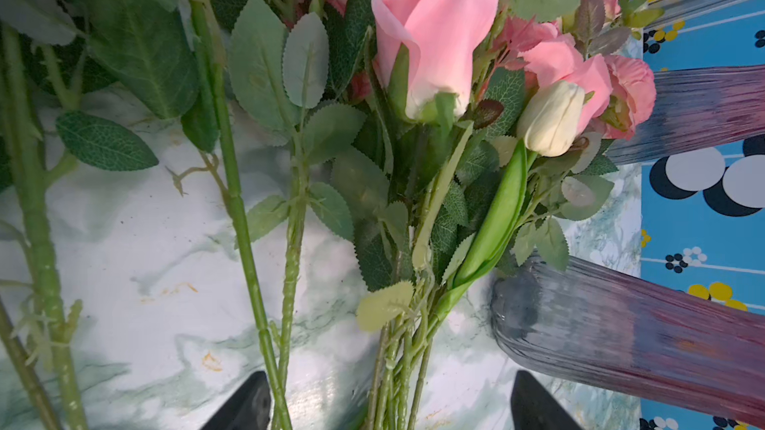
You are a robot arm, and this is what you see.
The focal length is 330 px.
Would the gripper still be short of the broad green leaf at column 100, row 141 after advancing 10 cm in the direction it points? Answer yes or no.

No.

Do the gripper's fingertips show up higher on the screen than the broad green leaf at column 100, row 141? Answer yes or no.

No.

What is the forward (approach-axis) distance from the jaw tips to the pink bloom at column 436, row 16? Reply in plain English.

Around 9.9 cm forward.

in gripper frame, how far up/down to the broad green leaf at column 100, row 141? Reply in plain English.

In the gripper frame, the vertical correction needed to align with the broad green leaf at column 100, row 141 is 4.8 cm up.

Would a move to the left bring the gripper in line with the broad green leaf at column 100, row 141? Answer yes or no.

Yes.

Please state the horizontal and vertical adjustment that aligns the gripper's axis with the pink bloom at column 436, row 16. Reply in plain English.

To line the gripper up with the pink bloom at column 436, row 16 in its own frame, it should move 2.2 cm right and 8.9 cm up.

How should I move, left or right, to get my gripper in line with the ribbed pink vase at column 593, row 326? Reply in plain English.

Pretty sure it's right.

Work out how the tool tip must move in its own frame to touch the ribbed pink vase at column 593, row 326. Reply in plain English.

The gripper should go 17.3 cm right, 12.6 cm down and 14.2 cm forward.

